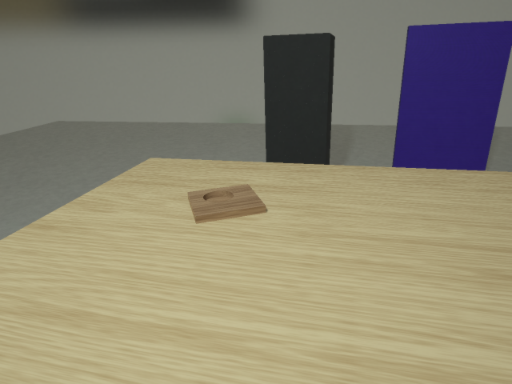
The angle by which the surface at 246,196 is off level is 0°.
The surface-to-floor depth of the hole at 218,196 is 0.010 m.
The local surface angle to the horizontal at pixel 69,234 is 0°.
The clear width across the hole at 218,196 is 0.048 m.
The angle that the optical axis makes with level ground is 22°.
